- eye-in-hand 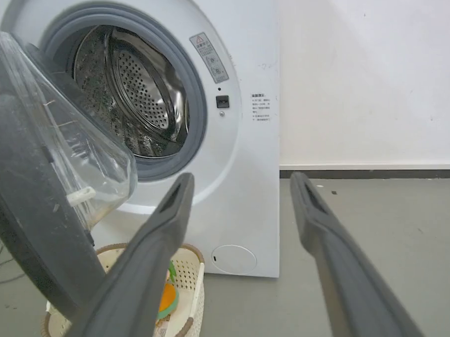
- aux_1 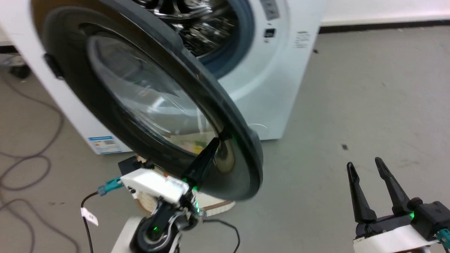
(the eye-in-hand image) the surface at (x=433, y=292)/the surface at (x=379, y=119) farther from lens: the surface at (x=379, y=119)
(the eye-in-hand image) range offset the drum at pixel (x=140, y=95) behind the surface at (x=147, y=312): 0.801 m
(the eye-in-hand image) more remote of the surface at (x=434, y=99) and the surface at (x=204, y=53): the surface at (x=434, y=99)
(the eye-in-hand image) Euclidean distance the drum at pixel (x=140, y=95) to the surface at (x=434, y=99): 1.034 m
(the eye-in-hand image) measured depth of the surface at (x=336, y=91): 0.839 m
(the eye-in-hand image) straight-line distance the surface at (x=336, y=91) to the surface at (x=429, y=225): 0.536 m
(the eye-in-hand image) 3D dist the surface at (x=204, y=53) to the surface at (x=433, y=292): 0.749 m
